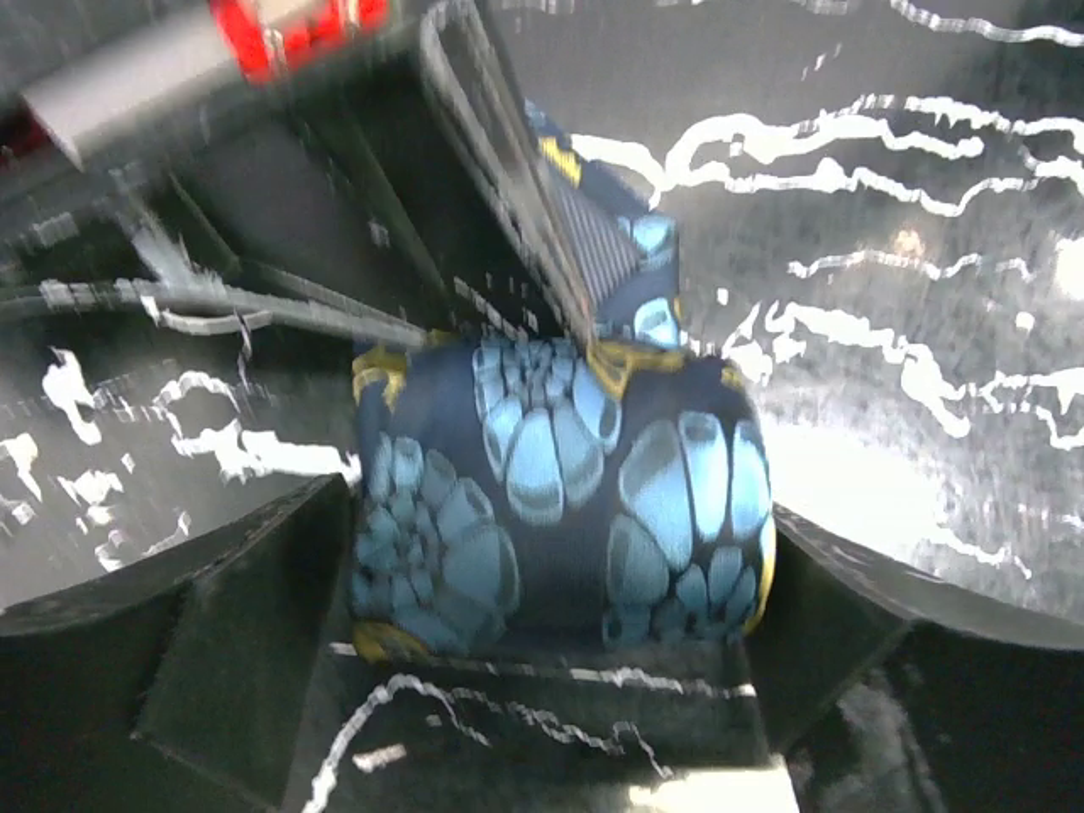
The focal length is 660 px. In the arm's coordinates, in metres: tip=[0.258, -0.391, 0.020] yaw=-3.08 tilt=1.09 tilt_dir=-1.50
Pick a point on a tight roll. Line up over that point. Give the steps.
Tight roll: at (547, 508)
Going straight down, the gripper lands at: (536, 498)
Offset right in the image ≈ 0.004 m
Offset up in the image ≈ -0.005 m
Image right, in the arm's axes = (cos(yaw), sin(yaw)) = (cos(-3.08), sin(-3.08)) = (-0.998, -0.062)
Image up, in the arm's axes = (-sin(yaw), cos(yaw)) = (0.062, -0.998)
Move = offset right × image right + offset up × image up = 0.004 × (-0.998, -0.062) + (-0.005) × (0.062, -0.998) = (-0.004, 0.005) m
New position = tip + move = (0.258, -0.391) + (-0.004, 0.005) = (0.254, -0.386) m
Distance to move = √((-0.004)² + 0.005²) = 0.006 m
Lined up before the move (within 0.02 m)? 0.006 < 0.02, so yes
